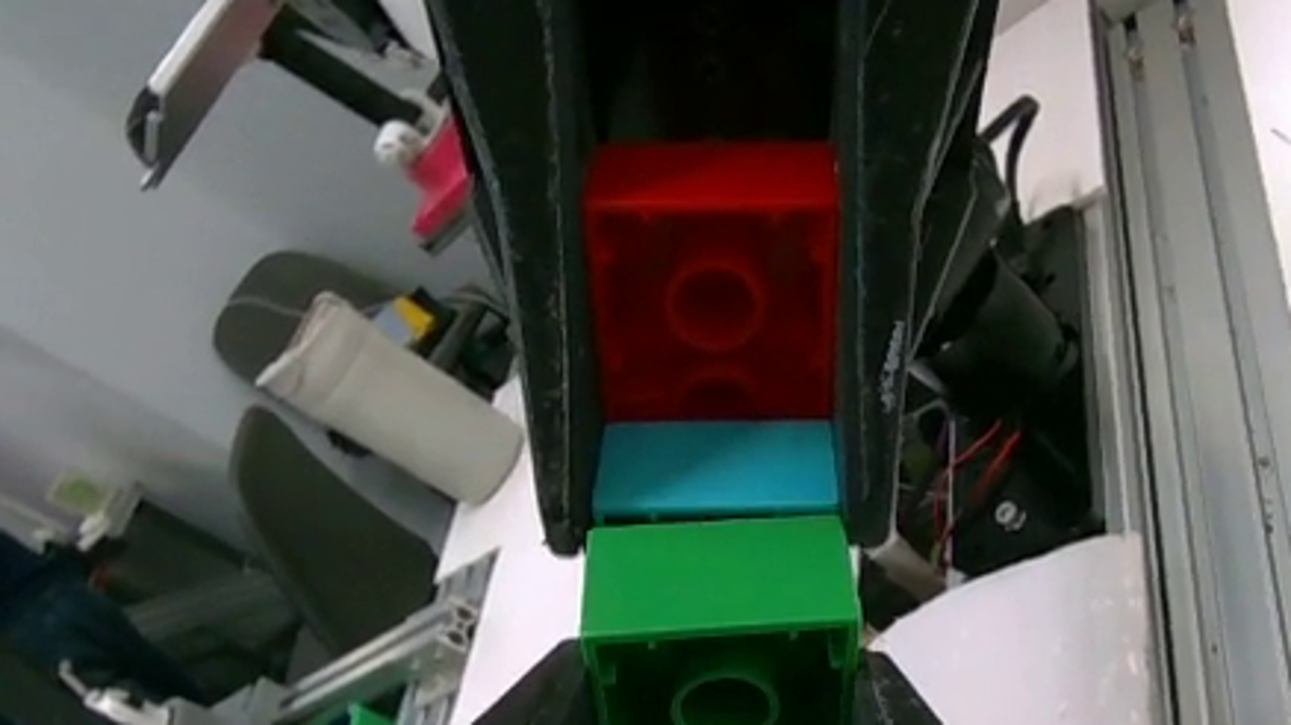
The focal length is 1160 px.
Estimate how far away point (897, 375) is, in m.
0.139
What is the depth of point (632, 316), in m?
0.149
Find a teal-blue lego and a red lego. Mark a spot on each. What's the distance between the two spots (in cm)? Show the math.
Teal-blue lego: pixel (664, 470), depth ≈ 14.9 cm
Red lego: pixel (708, 234), depth ≈ 14.3 cm
Difference across the image ≈ 2.9 cm
Depth difference = 14.9 - 14.3 = 0.6 cm
Total distance = √(difference across the image² + depth difference²) = √(2.9² + 0.6²) = 3.0 cm
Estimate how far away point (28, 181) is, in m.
2.400
